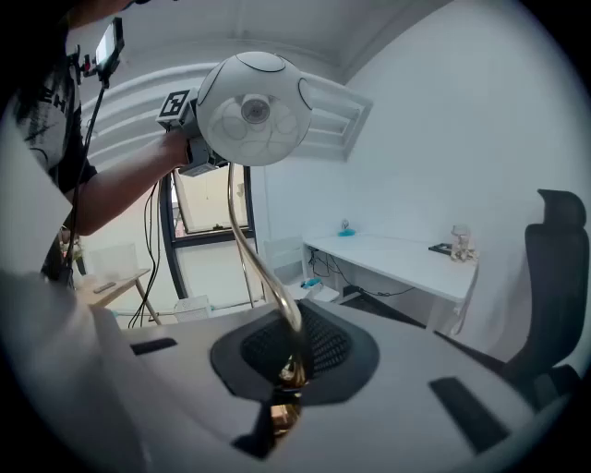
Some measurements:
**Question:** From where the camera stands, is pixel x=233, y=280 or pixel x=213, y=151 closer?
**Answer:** pixel x=213, y=151

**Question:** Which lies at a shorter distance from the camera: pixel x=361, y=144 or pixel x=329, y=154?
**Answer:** pixel x=361, y=144

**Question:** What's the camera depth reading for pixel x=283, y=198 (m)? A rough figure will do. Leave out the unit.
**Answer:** 1.2

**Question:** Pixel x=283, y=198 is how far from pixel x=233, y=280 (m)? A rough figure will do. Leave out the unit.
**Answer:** 1.0

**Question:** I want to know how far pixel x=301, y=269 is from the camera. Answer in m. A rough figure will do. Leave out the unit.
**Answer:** 1.3

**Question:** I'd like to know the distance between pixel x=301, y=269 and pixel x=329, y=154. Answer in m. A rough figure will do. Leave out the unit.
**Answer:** 1.2

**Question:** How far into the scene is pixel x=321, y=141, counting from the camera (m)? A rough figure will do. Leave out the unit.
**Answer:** 1.3

